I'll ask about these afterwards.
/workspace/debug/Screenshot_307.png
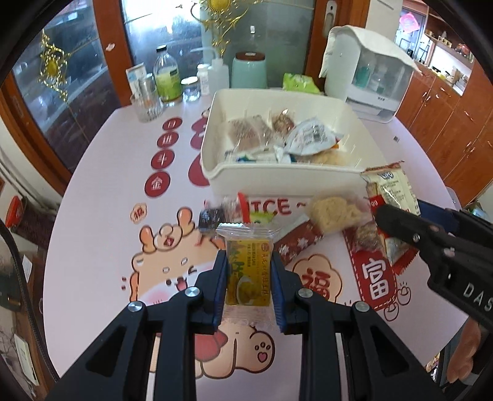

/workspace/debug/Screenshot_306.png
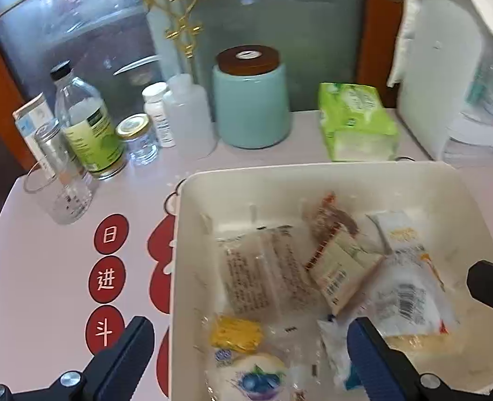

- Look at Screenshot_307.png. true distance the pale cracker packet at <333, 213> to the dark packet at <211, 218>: 18.6 cm
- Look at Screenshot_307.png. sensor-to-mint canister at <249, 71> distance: 42.3 cm
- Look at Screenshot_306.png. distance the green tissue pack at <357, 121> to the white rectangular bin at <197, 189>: 22.9 cm
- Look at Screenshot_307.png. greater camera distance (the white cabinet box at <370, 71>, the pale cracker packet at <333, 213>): the white cabinet box
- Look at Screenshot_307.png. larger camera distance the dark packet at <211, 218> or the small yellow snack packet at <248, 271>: the dark packet
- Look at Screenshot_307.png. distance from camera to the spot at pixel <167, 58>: 37.2 cm
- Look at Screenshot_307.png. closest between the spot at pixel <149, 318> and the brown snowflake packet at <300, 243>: the spot at pixel <149, 318>
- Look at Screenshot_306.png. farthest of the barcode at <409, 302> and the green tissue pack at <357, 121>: the green tissue pack
